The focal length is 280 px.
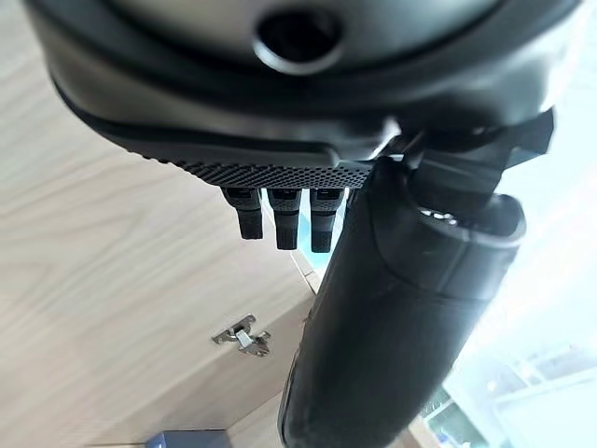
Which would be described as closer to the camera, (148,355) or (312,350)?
(312,350)

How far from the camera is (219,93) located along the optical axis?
0.053 metres

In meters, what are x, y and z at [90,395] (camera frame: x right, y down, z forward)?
(-0.241, 0.174, 0.307)

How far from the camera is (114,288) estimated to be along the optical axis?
26.3 cm

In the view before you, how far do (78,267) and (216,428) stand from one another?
0.434 meters

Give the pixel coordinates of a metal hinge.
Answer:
[241, 337]

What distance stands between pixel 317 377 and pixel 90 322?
28.7 centimetres

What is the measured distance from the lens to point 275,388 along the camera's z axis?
537 millimetres

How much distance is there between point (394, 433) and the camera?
0.251ft

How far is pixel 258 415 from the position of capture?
0.578 meters

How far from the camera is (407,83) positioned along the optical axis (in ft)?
0.165

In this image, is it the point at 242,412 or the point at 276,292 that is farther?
the point at 242,412

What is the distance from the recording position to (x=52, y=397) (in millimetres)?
287

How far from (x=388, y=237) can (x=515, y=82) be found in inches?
1.36

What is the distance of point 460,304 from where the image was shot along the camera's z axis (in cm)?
6.1

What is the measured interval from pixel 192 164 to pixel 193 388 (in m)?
0.399

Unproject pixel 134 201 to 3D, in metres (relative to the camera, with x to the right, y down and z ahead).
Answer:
(-0.147, -0.027, 0.235)

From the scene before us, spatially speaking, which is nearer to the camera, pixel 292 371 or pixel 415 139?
pixel 415 139
